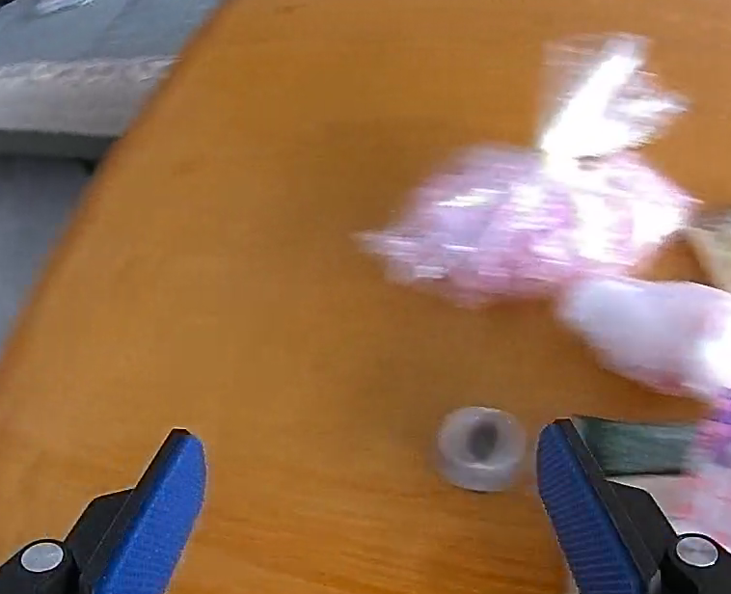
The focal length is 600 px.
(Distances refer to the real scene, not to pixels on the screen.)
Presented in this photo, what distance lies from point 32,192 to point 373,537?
1598mm

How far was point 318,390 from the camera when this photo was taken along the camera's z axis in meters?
0.256

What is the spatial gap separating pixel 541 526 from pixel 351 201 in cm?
18.6

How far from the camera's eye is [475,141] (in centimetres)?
31.3

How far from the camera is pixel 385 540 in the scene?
21.8 cm

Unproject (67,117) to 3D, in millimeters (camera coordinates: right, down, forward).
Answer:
(-593, -355, 1033)

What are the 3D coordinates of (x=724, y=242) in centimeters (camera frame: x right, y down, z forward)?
(16.7, -2.5, 23.8)

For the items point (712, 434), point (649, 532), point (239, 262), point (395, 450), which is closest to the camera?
point (649, 532)

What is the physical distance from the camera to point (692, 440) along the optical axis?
0.189 m

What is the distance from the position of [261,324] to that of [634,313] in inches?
6.57

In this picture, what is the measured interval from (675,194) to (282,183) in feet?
0.676

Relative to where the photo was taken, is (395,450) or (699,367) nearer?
(699,367)

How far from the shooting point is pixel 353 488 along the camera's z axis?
0.231 meters

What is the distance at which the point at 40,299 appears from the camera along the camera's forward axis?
31.7cm

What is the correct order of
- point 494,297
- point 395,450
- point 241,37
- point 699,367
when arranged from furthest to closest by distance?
point 241,37 > point 494,297 > point 395,450 > point 699,367

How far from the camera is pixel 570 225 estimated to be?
23.4 centimetres

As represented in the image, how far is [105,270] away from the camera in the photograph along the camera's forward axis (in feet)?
1.043

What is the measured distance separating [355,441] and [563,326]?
0.102 m

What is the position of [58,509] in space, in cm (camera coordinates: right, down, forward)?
(-14.9, 10.4, 24.7)

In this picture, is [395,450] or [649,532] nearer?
[649,532]

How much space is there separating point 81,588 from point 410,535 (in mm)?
165

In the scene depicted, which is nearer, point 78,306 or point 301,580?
point 301,580

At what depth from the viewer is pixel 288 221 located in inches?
12.16
